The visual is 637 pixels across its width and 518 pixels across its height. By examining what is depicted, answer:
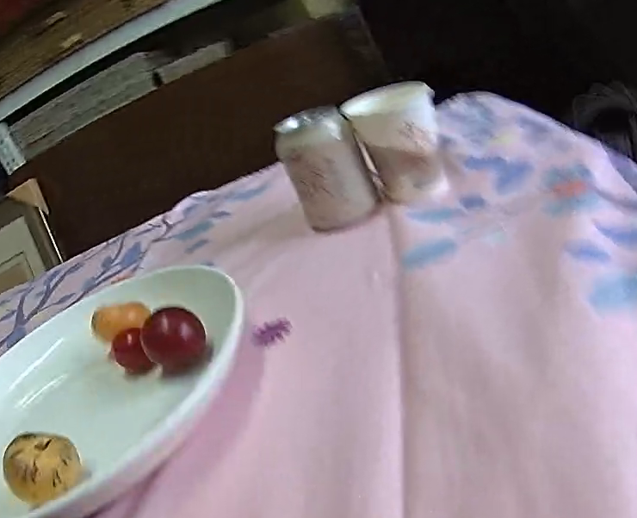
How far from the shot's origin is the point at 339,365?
0.278 m

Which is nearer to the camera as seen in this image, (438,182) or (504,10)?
(438,182)

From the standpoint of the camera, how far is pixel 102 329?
34.1 cm

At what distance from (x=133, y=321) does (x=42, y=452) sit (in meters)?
0.118

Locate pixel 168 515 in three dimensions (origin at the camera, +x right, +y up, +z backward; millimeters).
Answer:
(-68, -118, -218)

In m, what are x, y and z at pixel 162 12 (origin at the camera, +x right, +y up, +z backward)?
(-0.313, 0.580, -1.087)

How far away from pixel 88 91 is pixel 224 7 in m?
0.392

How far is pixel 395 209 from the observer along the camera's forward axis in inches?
16.79

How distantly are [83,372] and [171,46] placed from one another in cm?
109.2

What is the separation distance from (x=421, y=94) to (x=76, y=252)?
1.082m

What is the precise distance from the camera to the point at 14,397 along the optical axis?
14.19 inches

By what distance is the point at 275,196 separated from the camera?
1.829 ft

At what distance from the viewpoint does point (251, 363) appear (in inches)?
12.15

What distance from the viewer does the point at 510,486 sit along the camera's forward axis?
0.567ft

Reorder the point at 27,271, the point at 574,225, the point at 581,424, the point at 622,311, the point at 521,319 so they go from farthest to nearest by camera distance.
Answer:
the point at 27,271 → the point at 574,225 → the point at 521,319 → the point at 622,311 → the point at 581,424

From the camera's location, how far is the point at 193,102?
1156 mm

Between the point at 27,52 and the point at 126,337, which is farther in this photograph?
the point at 27,52

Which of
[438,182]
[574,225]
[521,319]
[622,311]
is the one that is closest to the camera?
[622,311]

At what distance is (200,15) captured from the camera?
1.224 m

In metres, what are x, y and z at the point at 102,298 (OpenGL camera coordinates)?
(-0.177, -0.029, -0.415)

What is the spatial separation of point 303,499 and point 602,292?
176 millimetres

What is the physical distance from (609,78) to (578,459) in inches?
45.45

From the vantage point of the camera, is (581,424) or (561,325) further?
(561,325)
